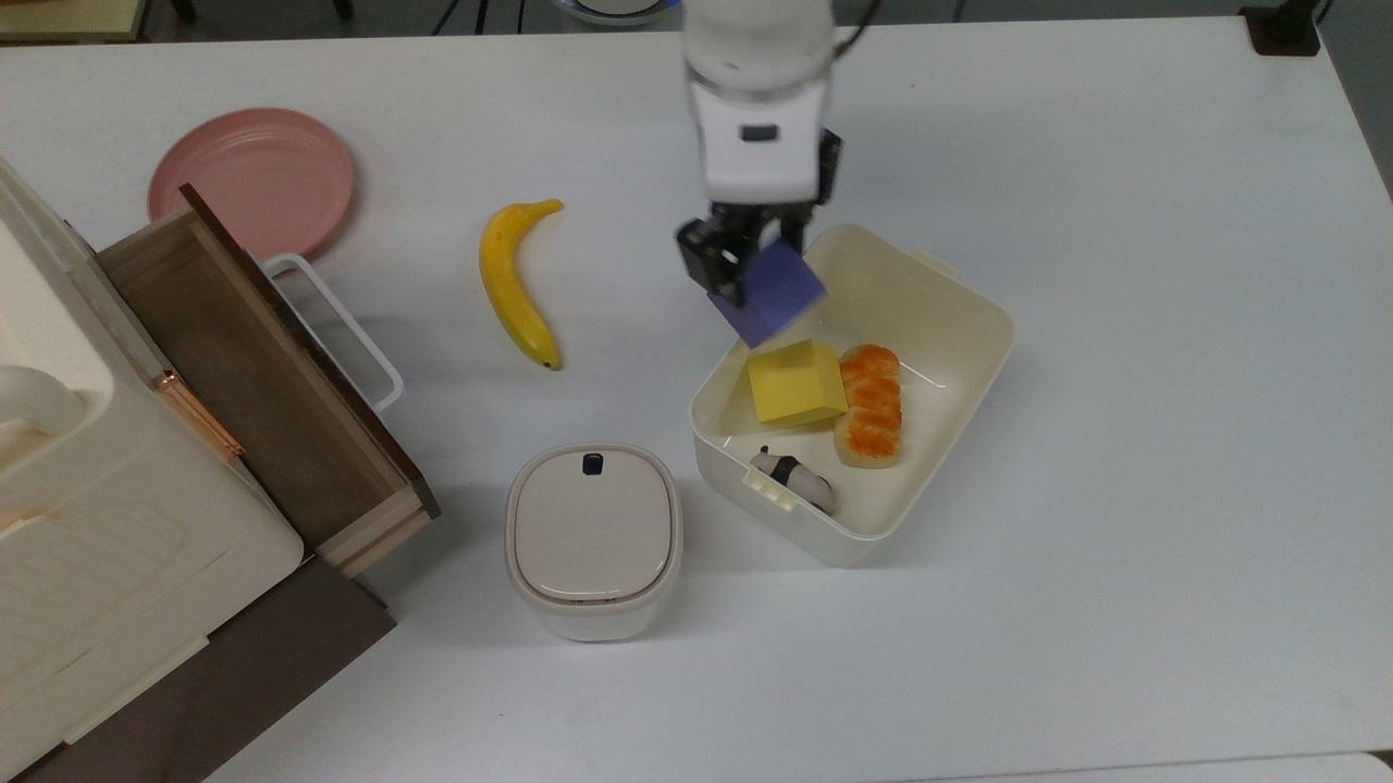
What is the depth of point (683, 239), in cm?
64.8
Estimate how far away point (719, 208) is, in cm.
64.8
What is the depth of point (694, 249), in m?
0.642
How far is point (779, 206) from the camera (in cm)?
67.9
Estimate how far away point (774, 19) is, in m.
0.494
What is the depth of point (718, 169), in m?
0.537
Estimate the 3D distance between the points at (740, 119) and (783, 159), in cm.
3.4
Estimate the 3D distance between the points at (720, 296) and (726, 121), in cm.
19.5
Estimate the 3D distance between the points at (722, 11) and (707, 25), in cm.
1.9
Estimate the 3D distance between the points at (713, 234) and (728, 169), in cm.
11.6
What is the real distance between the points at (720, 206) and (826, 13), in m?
0.159
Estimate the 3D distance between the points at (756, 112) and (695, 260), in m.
0.141
